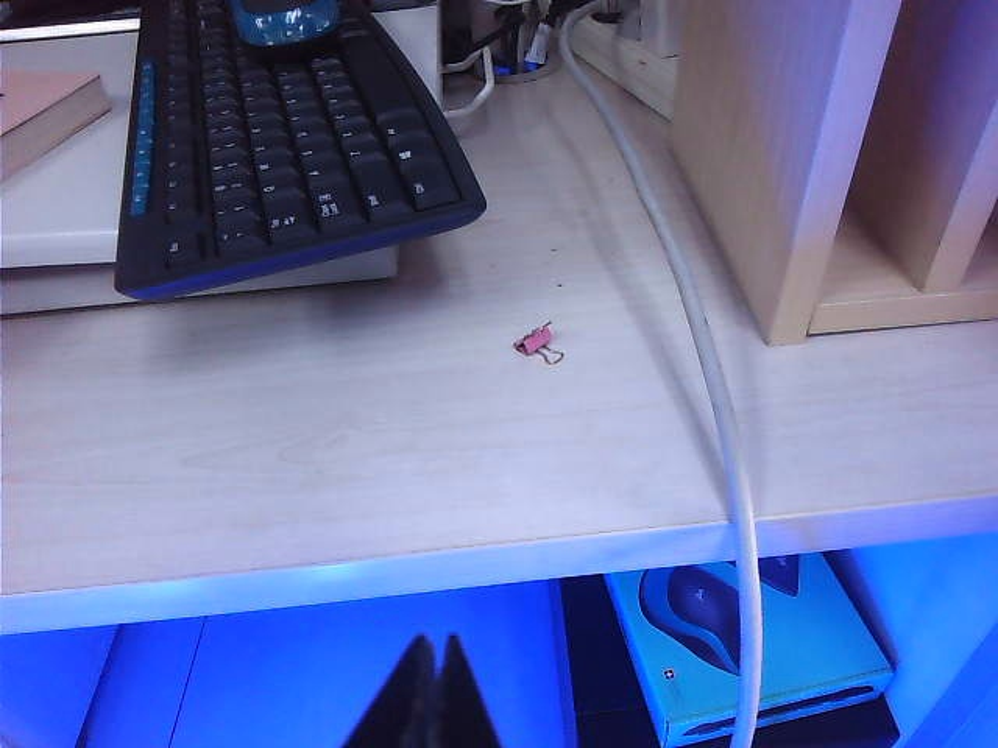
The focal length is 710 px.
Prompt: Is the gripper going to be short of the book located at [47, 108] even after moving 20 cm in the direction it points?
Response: Yes

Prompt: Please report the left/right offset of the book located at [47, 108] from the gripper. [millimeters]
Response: Left 249 mm

